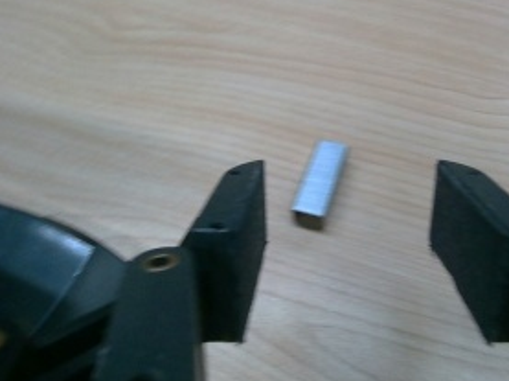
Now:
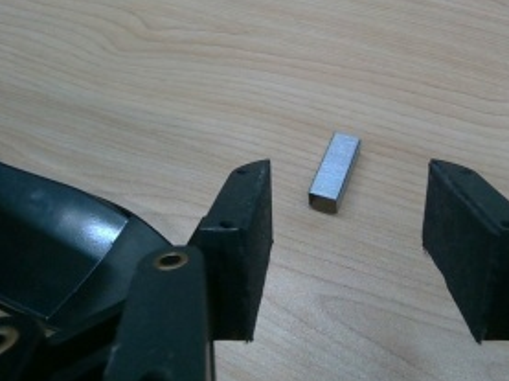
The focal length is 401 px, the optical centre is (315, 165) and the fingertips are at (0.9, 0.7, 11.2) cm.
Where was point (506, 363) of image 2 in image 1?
out of view
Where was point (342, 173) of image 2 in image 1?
[328, 185]
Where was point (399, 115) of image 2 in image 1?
[388, 117]
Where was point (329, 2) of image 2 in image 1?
out of view
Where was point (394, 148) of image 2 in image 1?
[384, 154]
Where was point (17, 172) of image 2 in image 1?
out of view
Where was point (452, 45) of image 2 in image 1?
[442, 38]
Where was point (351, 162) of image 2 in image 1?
[338, 172]
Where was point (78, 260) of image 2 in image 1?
[35, 298]
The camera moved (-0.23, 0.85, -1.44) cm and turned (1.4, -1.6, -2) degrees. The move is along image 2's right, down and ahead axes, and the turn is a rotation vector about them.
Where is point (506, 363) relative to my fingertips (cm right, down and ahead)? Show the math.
Same point in image 1: out of view, so can't triangulate
Estimated depth ≈ 13.0 cm
Right of the camera = (x - centre x) · depth / focal length = (506 - 315) · 13.0 / 401 = 6.2 cm
Down from the camera = (y - centre y) · depth / focal length = (363 - 165) · 13.0 / 401 = 6.4 cm
Offset = (right, down, depth) - fingertips = (6.2, 6.4, 13.0) - (0.9, 0.7, 11.2) = (5.3, 5.7, 1.8) cm
If I closed now, would that point be between the fingertips? no
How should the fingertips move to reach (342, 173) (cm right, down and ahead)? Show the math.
Same point in image 1: (328, 185)
Lens distortion: small
Without the rotation = (328, 185) rotated by (-1.4, 1.6, 2) degrees = (338, 196)
Parallax in y = 196 - 173 = 23 px
Pixels from centre = 196 - 165 = 31 px
Depth = (focal length · move down - pixels from centre · move ahead) / parallax = (401 · 0.85 - 31 · (-1.44)) / 23 = (340.85 - (-44.64)) / 23 = 385.49 / 23 = 16.8 cm
Right of the camera = (x - centre x) · depth / focal length = (342 - 315) · 16.8 / 401 = 1.1 cm
Down from the camera = (y - centre y) · depth / focal length = (173 - 165) · 16.8 / 401 = 0.3 cm
Offset = (right, down, depth) - fingertips = (1.1, 0.3, 16.8) - (0.9, 0.7, 11.2) = (0.2, -0.4, 5.6) cm
If I closed now, would that point be between the fingertips? no
